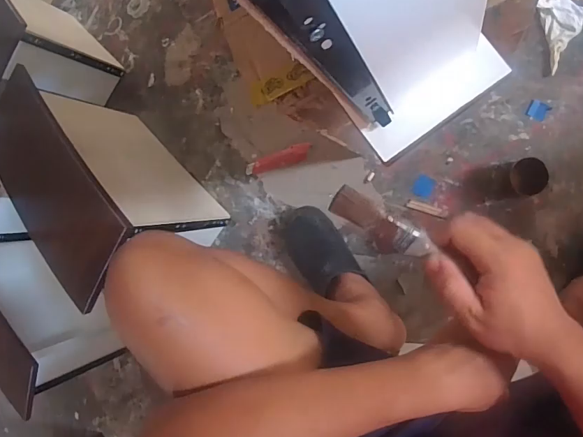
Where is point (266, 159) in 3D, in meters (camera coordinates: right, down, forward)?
(-0.052, -0.118, 0.868)

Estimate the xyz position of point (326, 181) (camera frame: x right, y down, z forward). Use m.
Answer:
(0.068, -0.071, 0.835)

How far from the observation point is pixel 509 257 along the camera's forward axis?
0.974ft

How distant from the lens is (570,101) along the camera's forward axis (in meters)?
0.665

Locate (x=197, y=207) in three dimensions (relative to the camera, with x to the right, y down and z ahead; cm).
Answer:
(-17.9, -1.9, 80.0)

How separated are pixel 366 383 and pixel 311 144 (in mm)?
573

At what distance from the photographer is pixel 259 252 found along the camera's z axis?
89.9 cm

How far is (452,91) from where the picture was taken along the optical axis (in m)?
0.305

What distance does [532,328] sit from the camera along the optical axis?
0.287 metres

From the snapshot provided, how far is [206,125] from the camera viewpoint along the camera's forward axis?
3.052 feet

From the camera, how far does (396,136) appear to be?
323 millimetres

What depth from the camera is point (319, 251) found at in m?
0.797

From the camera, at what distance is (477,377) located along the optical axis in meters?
0.323
